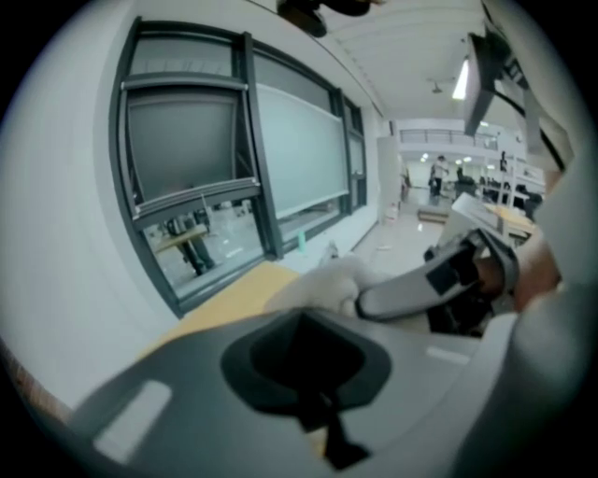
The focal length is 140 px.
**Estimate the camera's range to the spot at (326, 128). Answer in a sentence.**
The spot at (326, 128) lies at roughly 148.1 cm from the camera.

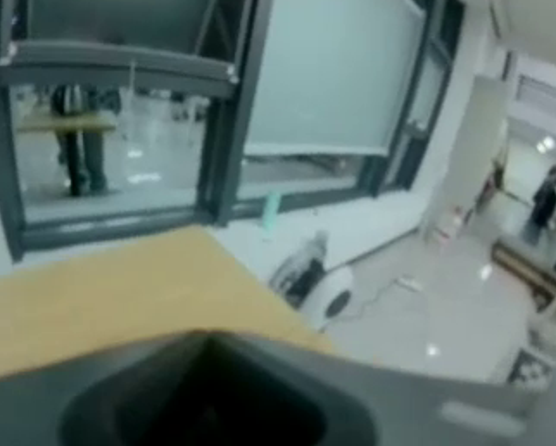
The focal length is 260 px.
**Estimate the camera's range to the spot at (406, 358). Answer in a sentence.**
The spot at (406, 358) lies at roughly 129.0 cm from the camera.

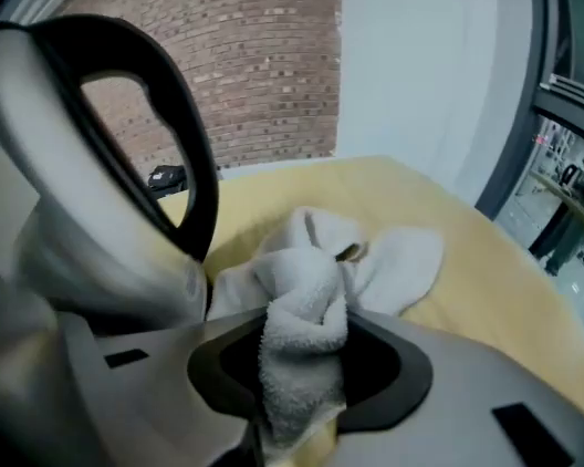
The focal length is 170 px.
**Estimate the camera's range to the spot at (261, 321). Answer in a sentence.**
The spot at (261, 321) lies at roughly 8.3 cm from the camera.

